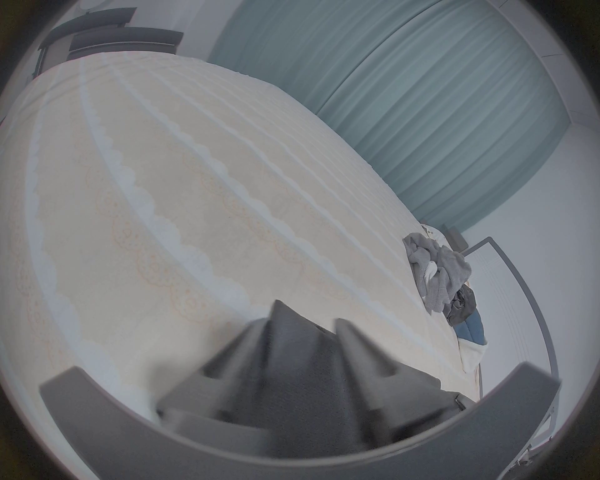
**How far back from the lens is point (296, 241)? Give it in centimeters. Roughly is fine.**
15 cm

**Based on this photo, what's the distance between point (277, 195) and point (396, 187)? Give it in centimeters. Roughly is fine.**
141 cm

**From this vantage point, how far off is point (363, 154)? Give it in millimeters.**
1189 mm

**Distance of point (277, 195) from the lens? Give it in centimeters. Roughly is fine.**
17 cm

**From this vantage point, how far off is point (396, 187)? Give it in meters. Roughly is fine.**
1.22 m

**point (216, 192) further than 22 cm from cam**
No

